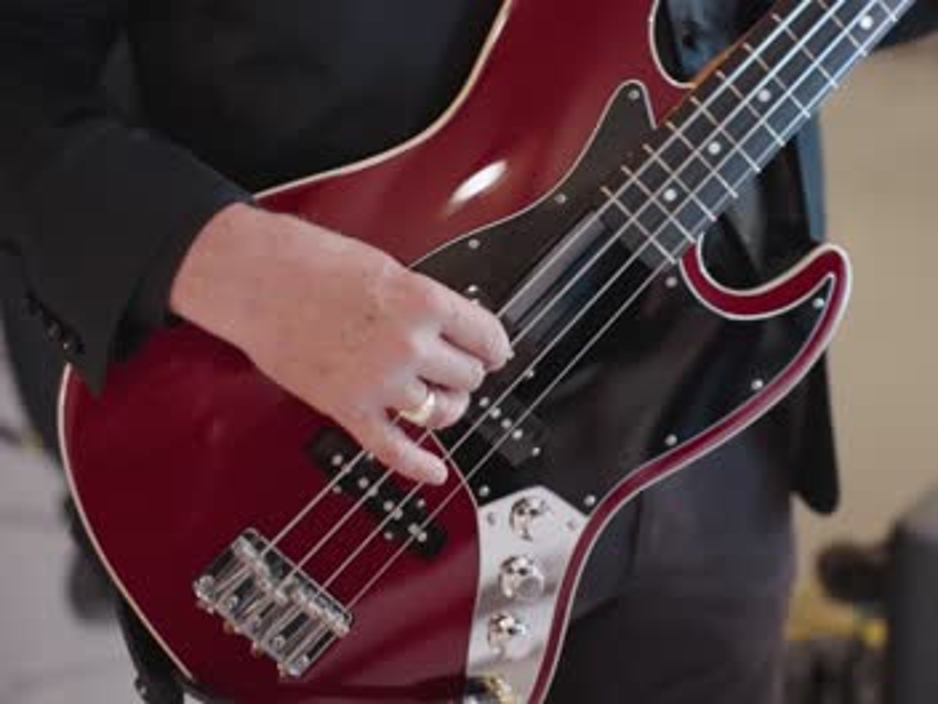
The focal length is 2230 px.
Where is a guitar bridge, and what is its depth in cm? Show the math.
Location: (273, 604)
Edges: (214, 561), (329, 646)
Size in the image = √((329 - 214)² + (646 - 561)²) = 143 px
Real size ≈ 7.5 cm
Depth = focal length × real size / size in the image = 2230 × 7.5 / 143 = 117.0 cm
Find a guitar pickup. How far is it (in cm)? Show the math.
Location: (377, 492)
Edges: (315, 436), (441, 550)
Size in the image = √((441 - 315)² + (550 - 436)²) = 170 px
Real size ≈ 9.0 cm
Depth = focal length × real size / size in the image = 2230 × 9.0 / 170 = 118.1 cm
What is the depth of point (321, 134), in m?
1.193
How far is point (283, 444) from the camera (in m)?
1.164
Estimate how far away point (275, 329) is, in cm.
109.2
